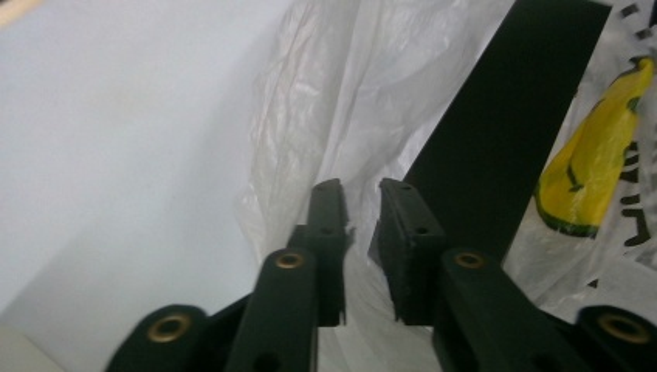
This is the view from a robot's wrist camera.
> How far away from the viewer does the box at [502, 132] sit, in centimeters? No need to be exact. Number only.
15
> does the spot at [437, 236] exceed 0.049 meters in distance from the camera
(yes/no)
Yes.
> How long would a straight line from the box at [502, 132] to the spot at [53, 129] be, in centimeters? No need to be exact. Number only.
27
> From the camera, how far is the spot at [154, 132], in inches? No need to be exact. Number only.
9
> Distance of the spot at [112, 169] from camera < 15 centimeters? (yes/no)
No.
